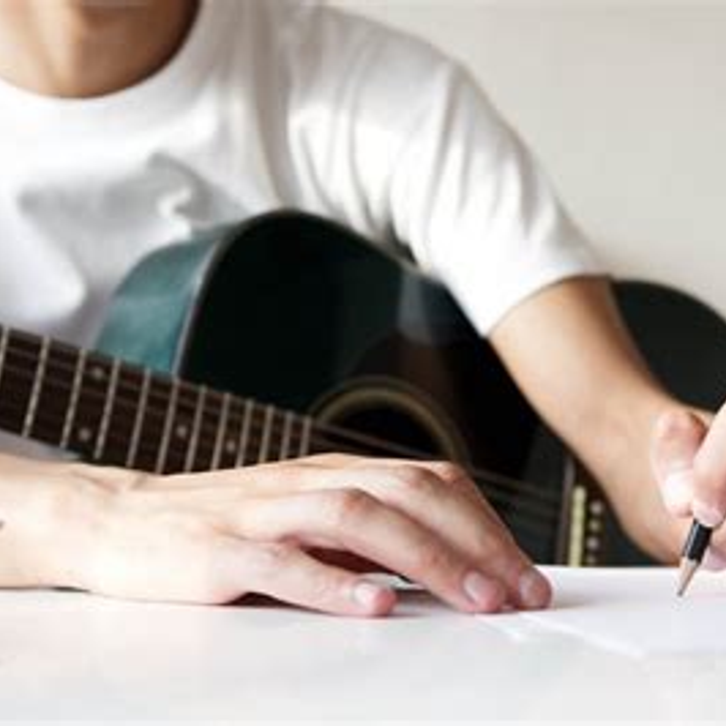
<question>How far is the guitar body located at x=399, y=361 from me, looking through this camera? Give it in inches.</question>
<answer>58.1 in</answer>
